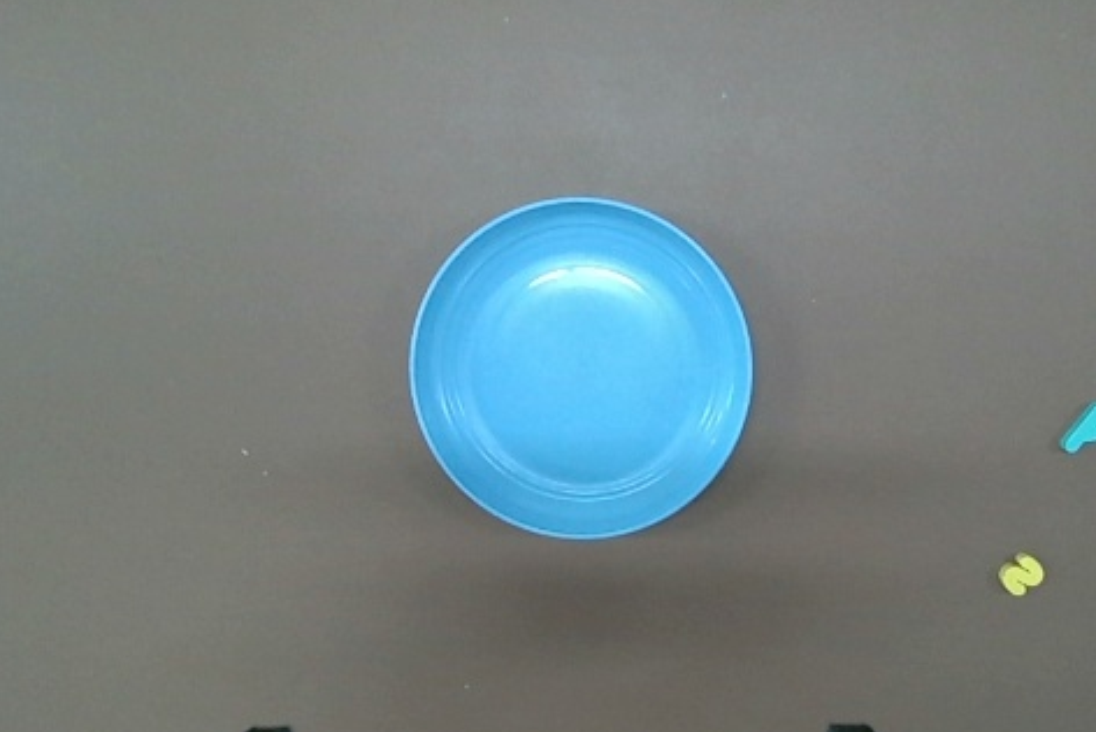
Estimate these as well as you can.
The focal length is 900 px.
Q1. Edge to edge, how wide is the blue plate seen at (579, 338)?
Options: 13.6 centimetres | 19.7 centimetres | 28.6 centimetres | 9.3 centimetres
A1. 19.7 centimetres

